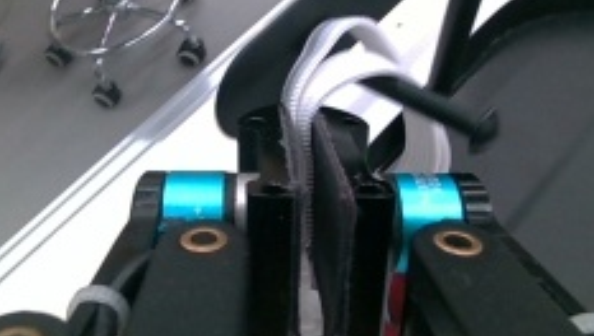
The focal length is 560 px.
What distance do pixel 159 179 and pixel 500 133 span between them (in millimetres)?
259

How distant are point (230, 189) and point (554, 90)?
0.929 ft

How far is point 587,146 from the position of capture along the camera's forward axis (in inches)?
11.86

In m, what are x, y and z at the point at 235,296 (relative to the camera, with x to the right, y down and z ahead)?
(-0.007, 0.014, 0.062)

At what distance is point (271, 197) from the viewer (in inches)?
3.25

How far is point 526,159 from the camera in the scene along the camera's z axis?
302 mm

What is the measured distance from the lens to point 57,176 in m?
1.152

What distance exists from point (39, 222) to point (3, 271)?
113 mm

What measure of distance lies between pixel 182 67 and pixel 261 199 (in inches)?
48.10

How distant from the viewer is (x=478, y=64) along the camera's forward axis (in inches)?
13.08

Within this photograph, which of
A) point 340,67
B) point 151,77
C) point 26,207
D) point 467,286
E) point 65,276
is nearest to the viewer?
point 467,286

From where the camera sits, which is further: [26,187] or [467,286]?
[26,187]

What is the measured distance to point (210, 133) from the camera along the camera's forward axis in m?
0.357

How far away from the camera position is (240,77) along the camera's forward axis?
100 millimetres

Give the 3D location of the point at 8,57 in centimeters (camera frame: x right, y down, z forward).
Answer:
(-74.6, -28.6, 135.2)

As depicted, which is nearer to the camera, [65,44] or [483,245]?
[483,245]

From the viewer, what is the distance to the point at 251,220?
0.273 ft

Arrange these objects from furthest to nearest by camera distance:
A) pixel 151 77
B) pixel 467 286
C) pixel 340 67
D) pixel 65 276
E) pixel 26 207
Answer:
pixel 151 77
pixel 26 207
pixel 65 276
pixel 340 67
pixel 467 286

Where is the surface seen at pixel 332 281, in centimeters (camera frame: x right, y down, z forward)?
(0.5, 1.7, 8.4)

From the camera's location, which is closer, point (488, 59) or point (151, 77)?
point (488, 59)

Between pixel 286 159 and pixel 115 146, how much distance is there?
3.758 ft

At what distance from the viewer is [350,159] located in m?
0.091

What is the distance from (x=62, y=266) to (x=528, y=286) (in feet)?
1.014
